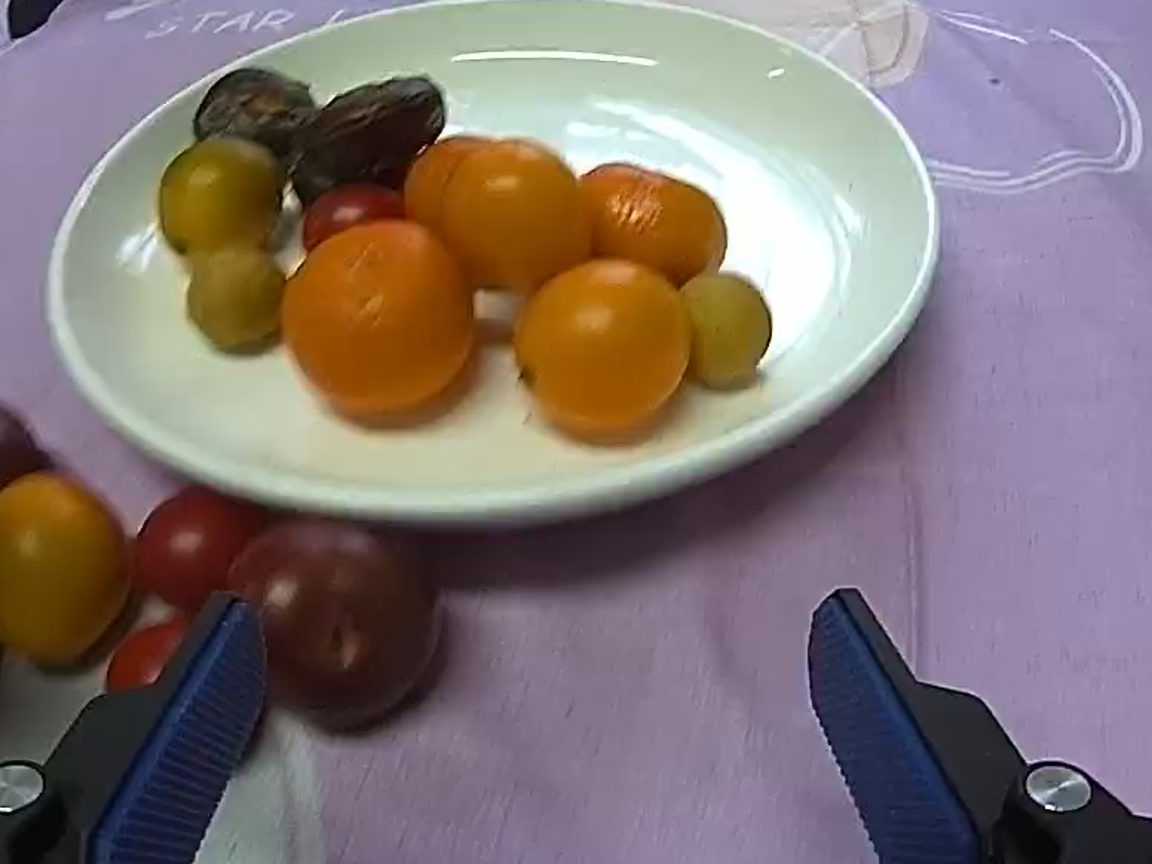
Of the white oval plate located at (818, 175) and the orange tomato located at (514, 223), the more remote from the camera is the white oval plate.
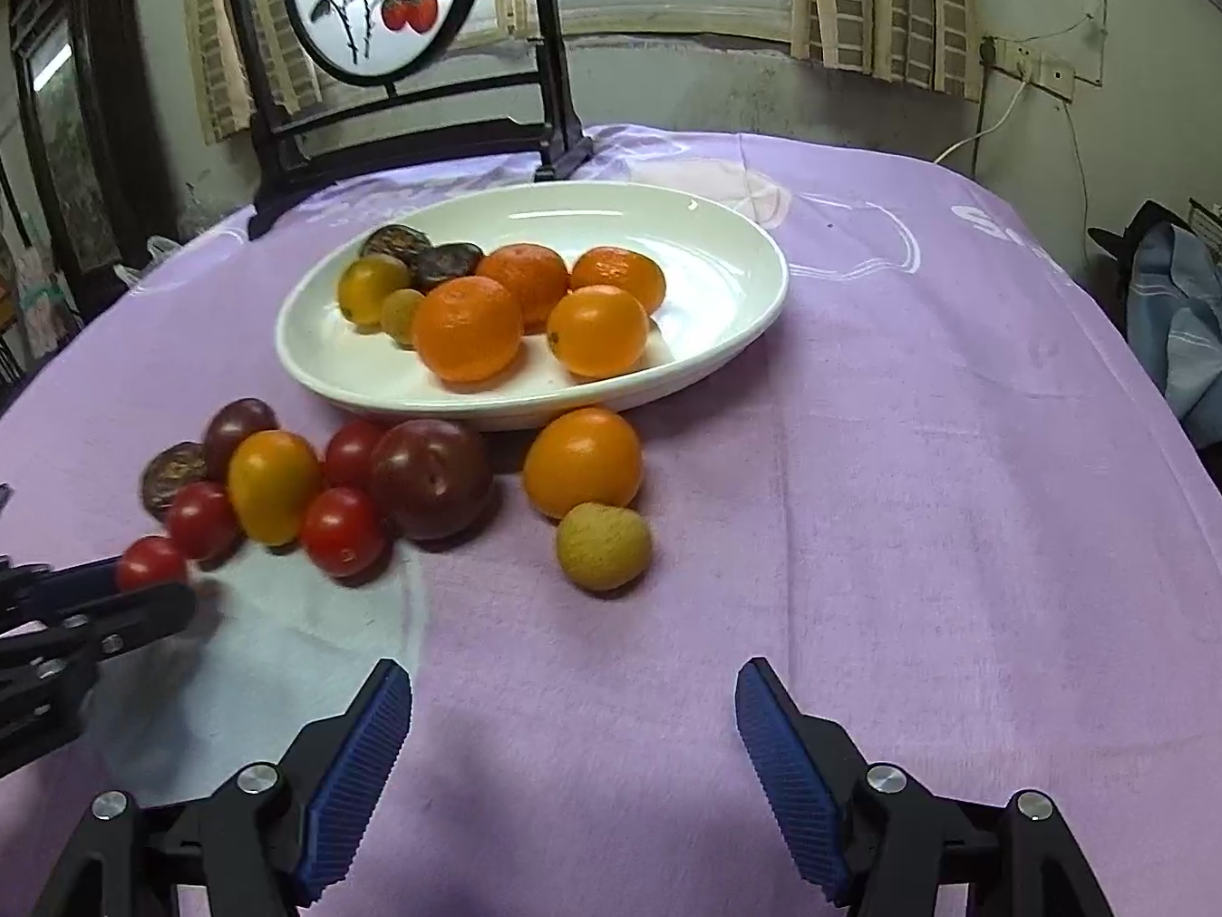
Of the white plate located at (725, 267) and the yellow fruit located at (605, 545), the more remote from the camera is the white plate.
